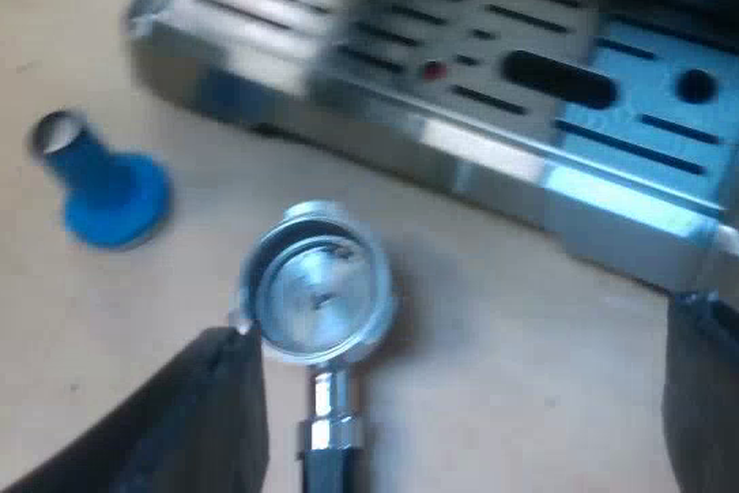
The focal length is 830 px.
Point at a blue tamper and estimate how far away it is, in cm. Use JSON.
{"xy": [102, 187], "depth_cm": 39.7}
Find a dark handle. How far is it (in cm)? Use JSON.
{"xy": [330, 470], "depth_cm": 32.1}
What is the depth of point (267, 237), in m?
0.33
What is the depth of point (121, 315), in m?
0.40
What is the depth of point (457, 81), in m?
0.38
